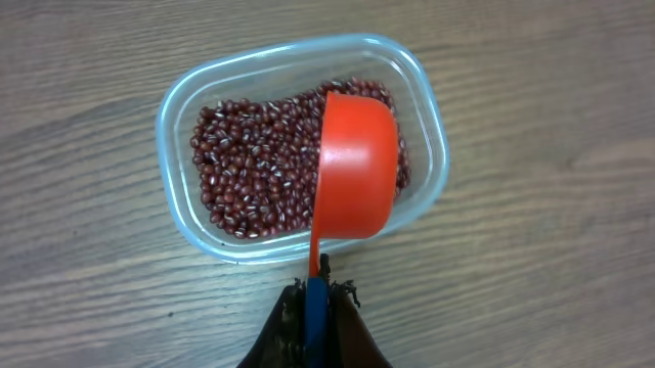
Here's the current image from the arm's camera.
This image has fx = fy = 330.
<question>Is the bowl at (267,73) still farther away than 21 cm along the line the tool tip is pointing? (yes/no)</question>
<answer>no</answer>
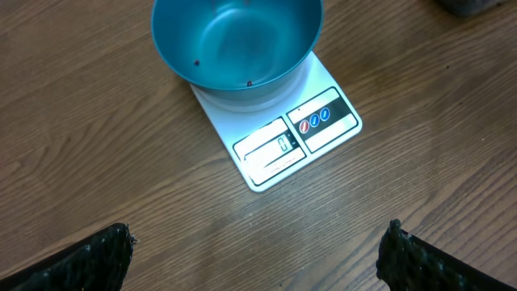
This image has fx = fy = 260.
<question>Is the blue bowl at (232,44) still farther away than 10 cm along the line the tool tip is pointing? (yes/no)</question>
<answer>yes</answer>
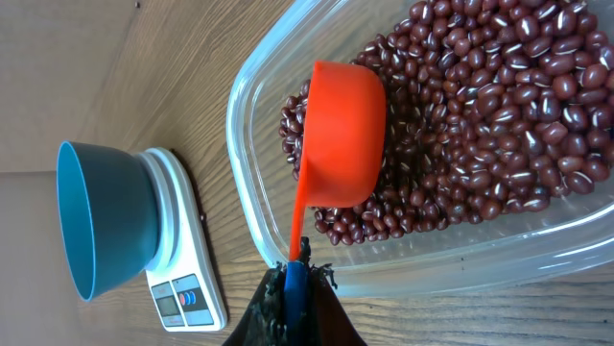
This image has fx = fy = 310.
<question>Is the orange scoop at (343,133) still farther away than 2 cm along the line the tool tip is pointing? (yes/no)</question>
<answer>yes</answer>
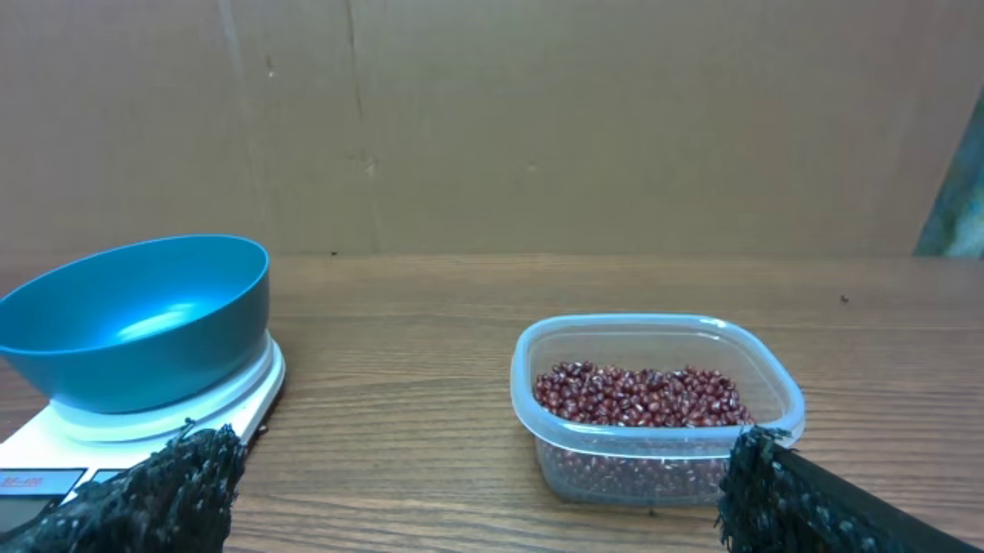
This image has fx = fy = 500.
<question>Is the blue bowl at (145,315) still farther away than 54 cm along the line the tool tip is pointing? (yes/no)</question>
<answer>no</answer>
